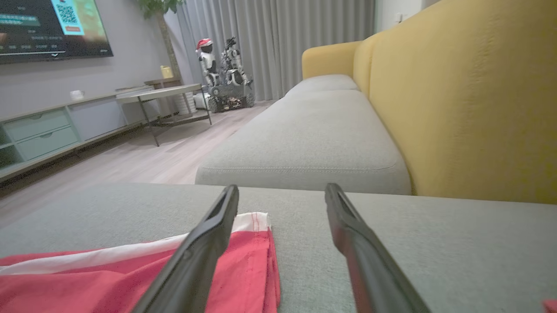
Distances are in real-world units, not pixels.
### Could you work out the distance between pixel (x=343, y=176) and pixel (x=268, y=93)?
3462 mm

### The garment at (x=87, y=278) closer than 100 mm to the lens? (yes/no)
no

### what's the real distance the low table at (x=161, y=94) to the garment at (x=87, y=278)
2069 mm

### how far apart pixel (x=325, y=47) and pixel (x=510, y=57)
2586 mm

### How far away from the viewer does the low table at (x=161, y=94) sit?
1881 mm

